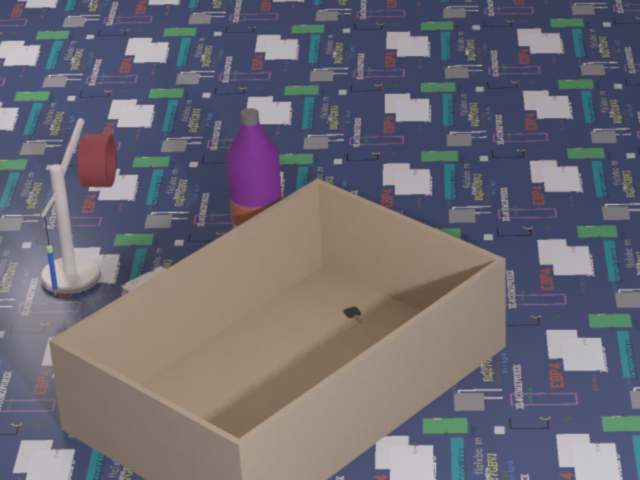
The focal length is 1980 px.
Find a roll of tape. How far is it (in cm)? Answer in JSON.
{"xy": [97, 160], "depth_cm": 343.4}
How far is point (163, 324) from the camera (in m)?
3.144
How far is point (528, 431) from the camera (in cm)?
300.5
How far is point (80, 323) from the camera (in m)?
3.005
